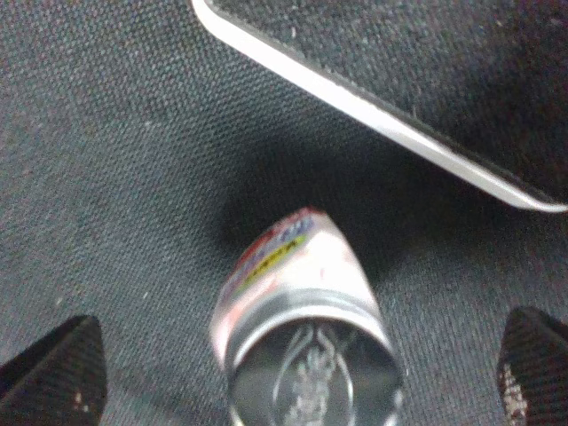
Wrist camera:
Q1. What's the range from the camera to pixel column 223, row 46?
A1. 6.4 in

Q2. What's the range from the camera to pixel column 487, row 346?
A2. 7.2 in

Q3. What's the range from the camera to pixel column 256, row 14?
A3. 5.4 in

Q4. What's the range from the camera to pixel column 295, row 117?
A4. 6.6 in

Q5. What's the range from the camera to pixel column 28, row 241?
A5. 6.7 in

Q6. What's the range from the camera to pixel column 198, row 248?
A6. 6.8 in

